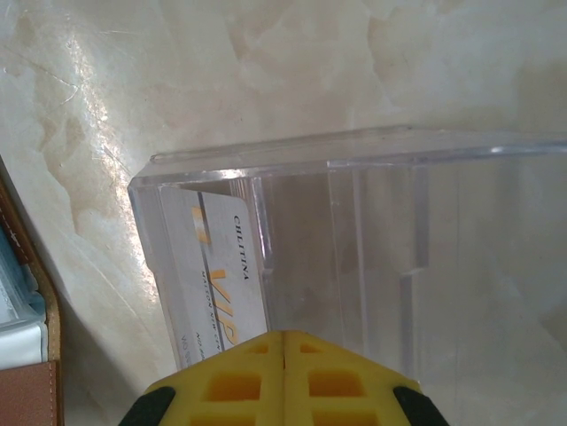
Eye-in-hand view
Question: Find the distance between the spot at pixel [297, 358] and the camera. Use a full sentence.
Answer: Seen from the camera, the spot at pixel [297, 358] lies at a depth of 0.073 m.

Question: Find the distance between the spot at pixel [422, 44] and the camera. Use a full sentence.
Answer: Seen from the camera, the spot at pixel [422, 44] lies at a depth of 0.110 m.

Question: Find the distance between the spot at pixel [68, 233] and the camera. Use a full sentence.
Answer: Seen from the camera, the spot at pixel [68, 233] lies at a depth of 0.142 m.

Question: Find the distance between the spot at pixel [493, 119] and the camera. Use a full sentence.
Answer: Seen from the camera, the spot at pixel [493, 119] lies at a depth of 0.114 m.

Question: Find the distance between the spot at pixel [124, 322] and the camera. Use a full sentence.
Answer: Seen from the camera, the spot at pixel [124, 322] lies at a depth of 0.151 m.

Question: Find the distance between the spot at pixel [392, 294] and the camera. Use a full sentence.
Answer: Seen from the camera, the spot at pixel [392, 294] lies at a depth of 0.134 m.

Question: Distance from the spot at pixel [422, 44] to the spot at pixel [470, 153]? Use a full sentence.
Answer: The distance separating the spot at pixel [470, 153] and the spot at pixel [422, 44] is roughly 0.039 m.

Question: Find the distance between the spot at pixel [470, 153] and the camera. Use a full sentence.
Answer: The camera sees the spot at pixel [470, 153] at a depth of 0.117 m.

